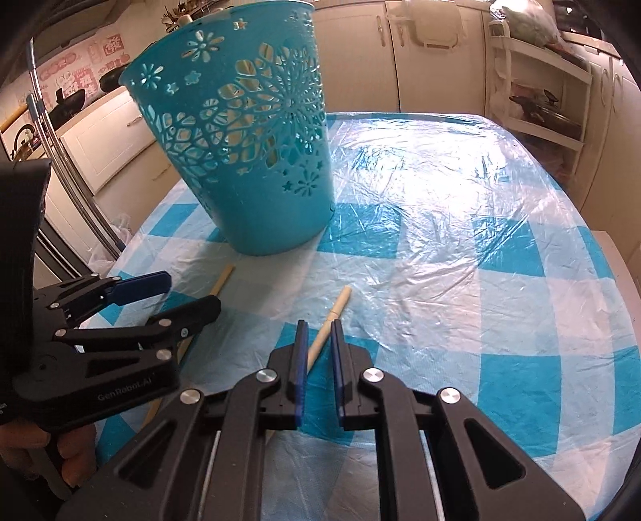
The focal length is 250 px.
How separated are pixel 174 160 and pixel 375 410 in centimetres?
16.0

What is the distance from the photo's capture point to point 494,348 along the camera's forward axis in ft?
0.33

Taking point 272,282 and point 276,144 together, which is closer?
point 276,144

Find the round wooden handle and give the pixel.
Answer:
(334, 315)

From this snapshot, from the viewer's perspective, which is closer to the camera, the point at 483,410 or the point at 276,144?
the point at 483,410

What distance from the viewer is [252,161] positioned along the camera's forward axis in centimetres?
11.9

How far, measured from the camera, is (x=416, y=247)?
15.6 cm

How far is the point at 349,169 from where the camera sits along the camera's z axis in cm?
23.4

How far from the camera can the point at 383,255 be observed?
158mm

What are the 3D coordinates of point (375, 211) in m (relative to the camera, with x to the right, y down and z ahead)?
(0.043, -0.045, 0.187)

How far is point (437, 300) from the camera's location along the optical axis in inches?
5.07

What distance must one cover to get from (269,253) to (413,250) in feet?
0.33

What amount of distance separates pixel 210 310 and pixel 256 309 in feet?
0.10

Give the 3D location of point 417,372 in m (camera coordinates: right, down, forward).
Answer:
(0.047, 0.051, 0.106)

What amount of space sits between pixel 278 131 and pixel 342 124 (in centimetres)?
24.8

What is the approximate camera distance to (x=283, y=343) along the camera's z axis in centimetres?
13.2

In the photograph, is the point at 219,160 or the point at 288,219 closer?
the point at 219,160

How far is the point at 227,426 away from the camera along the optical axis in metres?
0.05
